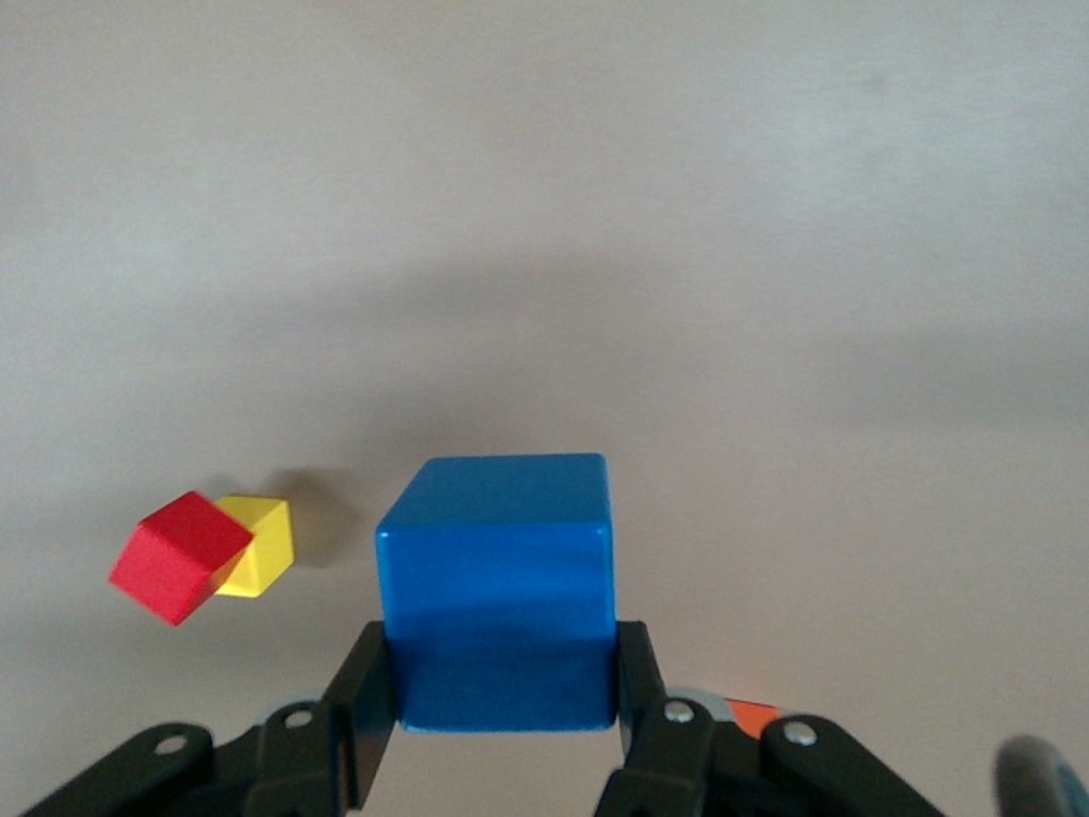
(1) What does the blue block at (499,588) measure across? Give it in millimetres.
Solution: About 52 mm
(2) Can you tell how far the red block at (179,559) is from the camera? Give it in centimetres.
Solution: About 37 cm
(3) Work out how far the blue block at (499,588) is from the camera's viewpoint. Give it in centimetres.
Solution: About 15 cm
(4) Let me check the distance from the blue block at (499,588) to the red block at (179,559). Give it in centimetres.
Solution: About 31 cm
